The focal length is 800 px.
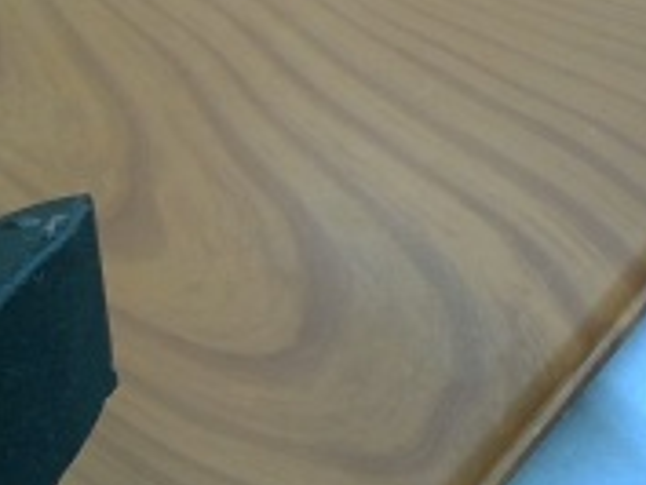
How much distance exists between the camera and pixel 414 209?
6.20 inches

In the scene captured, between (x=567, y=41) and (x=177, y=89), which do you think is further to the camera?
(x=177, y=89)

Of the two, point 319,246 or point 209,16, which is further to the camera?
point 209,16

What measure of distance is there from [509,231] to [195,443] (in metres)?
0.07

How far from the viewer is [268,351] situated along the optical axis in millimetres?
150

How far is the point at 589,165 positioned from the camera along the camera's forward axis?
0.15m

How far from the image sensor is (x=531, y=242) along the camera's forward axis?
147 millimetres

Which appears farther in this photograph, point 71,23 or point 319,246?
point 71,23

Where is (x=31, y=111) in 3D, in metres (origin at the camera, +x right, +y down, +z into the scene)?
(-0.072, -0.032, 0.200)

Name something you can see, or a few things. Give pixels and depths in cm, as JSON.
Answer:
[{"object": "tray", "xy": [133, 92], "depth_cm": 19.4}]

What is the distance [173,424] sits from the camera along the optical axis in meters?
0.15

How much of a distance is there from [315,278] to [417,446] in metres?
0.04

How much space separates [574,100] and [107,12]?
12.3 cm

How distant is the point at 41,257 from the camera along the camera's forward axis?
0.280ft

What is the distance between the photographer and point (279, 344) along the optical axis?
15.1cm

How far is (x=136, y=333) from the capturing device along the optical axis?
16.0 cm

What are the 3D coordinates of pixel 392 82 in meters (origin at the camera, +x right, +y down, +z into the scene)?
(0.015, -0.035, 0.175)

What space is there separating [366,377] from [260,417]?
2.1 cm
